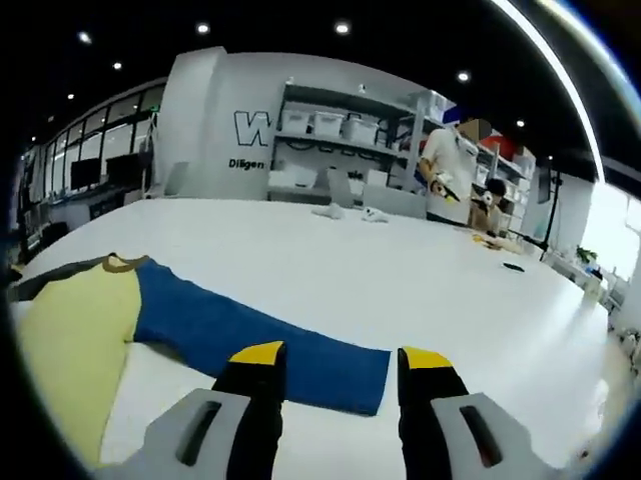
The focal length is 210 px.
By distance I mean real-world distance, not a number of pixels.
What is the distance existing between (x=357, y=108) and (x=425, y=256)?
7.815 ft

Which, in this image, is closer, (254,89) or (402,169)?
(254,89)

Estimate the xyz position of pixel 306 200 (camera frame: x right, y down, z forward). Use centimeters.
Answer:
(-30.6, -61.9, 256.2)

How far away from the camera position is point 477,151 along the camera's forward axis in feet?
3.458

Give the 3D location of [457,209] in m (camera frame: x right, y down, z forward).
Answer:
(0.822, -0.270, 1.205)

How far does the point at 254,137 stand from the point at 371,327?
2.640m

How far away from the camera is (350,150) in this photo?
8.167 feet

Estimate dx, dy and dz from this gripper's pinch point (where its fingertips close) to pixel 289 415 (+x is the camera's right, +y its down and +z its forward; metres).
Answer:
(-0.047, 0.086, 0.011)

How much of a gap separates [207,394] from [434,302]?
0.372 meters

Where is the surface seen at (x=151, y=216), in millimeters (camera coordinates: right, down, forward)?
(-665, -126, 567)

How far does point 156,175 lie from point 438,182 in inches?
113.09

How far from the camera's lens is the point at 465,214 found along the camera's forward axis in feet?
4.028

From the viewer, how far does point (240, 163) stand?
229.5cm

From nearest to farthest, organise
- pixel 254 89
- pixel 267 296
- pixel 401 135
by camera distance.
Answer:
pixel 267 296 < pixel 254 89 < pixel 401 135

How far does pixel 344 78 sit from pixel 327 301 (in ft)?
9.621

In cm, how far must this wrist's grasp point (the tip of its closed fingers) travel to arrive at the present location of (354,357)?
11.0

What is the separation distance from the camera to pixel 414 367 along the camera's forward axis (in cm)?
7.8

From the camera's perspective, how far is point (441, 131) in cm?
113.5

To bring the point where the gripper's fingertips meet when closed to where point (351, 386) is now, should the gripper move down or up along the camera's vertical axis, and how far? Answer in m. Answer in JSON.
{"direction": "down", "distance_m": 0.078}

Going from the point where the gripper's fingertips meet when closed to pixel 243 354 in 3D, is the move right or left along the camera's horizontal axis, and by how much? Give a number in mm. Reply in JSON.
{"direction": "left", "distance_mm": 52}

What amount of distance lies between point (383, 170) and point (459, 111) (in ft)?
6.184

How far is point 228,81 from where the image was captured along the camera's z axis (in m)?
1.819

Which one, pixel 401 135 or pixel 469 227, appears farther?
pixel 401 135

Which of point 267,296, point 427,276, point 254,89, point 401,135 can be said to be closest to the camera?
point 267,296

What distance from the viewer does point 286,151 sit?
2356 mm

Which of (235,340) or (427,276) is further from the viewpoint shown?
(427,276)

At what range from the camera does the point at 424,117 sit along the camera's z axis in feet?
6.268
